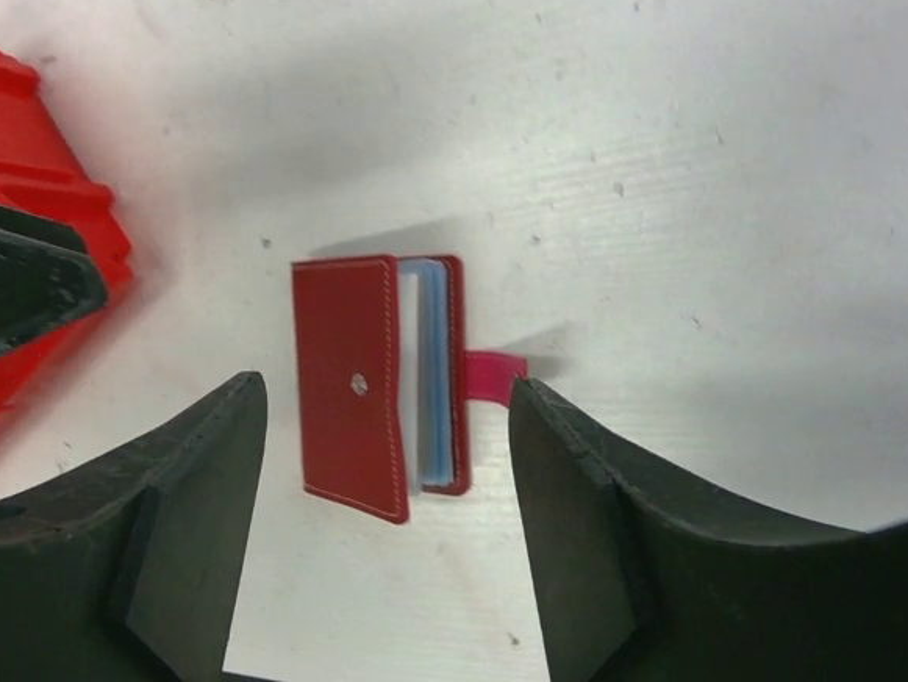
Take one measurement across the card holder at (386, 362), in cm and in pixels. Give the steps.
Actual size: about 9.7 cm
Edge pixels: (405, 258), (418, 491)
Apparent size = sqrt((418 - 405)^2 + (491 - 258)^2) = 233 px
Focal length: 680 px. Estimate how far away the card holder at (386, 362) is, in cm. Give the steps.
Depth = focal length * actual size / apparent size = 680 * 9.7 / 233 = 28.3 cm
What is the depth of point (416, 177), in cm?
29.7
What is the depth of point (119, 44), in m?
0.363
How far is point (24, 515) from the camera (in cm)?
7.2
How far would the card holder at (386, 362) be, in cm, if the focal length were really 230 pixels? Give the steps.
Depth = focal length * actual size / apparent size = 230 * 9.7 / 233 = 9.6 cm
